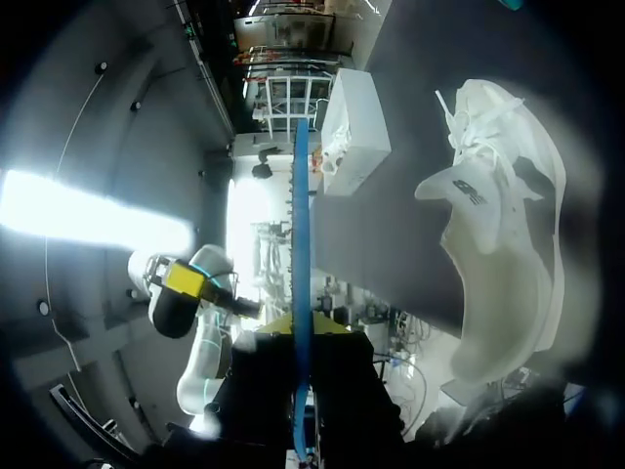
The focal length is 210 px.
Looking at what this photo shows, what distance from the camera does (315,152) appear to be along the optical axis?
16.712ft

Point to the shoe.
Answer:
[503,243]

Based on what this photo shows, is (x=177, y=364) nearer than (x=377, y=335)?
No

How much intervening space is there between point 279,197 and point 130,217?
3549 millimetres

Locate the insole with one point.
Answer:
(302, 243)

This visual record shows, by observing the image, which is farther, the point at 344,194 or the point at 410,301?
the point at 344,194

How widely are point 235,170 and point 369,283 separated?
5.16 m

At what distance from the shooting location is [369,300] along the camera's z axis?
221.0 cm

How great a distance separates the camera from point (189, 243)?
142.05 inches

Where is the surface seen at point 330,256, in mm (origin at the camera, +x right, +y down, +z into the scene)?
(151, 117, 1234)

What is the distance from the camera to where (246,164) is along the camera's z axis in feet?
16.42

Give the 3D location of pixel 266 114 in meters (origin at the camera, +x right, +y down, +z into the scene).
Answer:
(-0.822, -2.557, 3.731)

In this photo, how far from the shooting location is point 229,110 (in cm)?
431.6

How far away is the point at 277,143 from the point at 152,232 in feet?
12.34

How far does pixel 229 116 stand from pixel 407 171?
17.800 ft

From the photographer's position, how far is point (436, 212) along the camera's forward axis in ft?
0.94

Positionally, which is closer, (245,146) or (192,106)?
(192,106)

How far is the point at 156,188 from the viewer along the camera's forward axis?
8.242 feet

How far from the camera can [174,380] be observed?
2221mm
